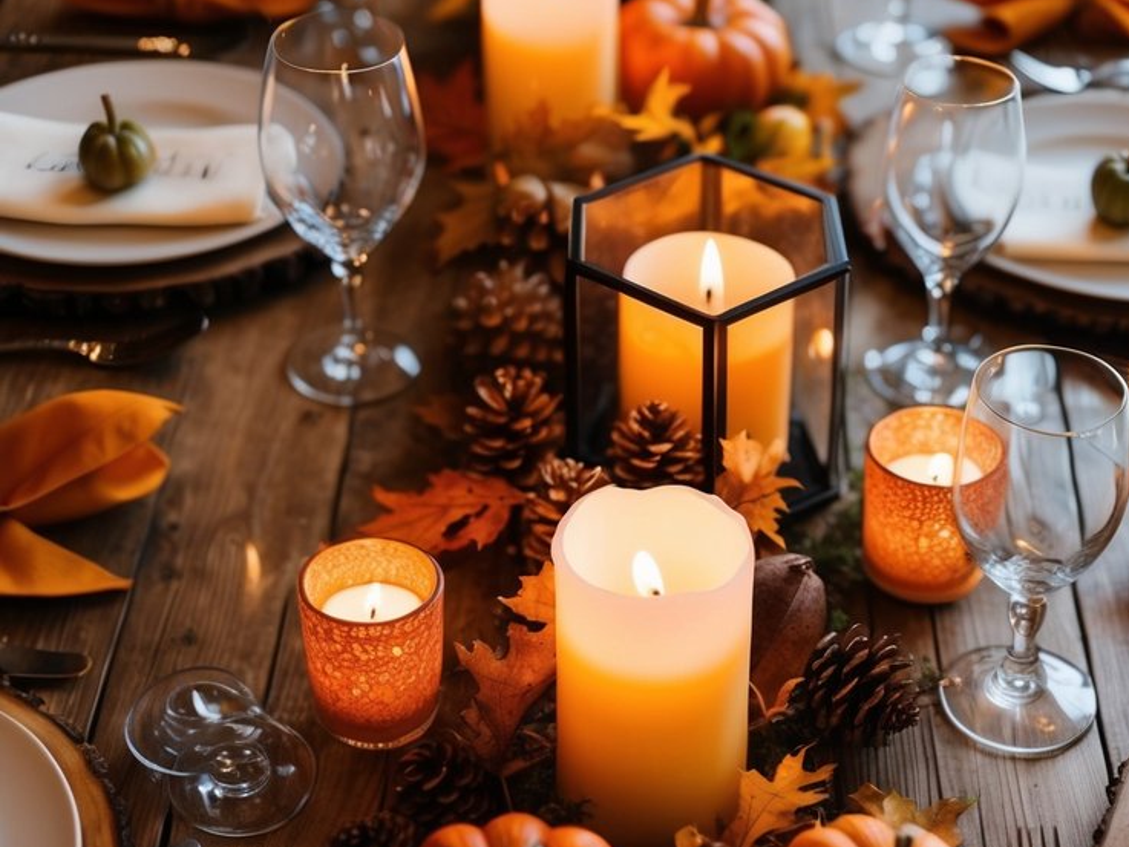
The camera is separated from the spot at column 1071, row 300 by 5.4 feet.
The estimated depth of the lit pillar candle at column 653, row 660 from the camera is 4.1 feet.
Between the spot at column 94, row 665 and the spot at column 112, row 193, the object deeper in the scene is the spot at column 112, row 193.
The straight-line distance between the wine glass at column 1036, row 538 and the lit pillar candle at column 653, row 660 is 0.7 feet.
The photo places the wine glass at column 1036, row 538 at a depth of 4.4 feet.
The camera's distance to the spot at column 323, row 763 comes out to 4.5 feet.
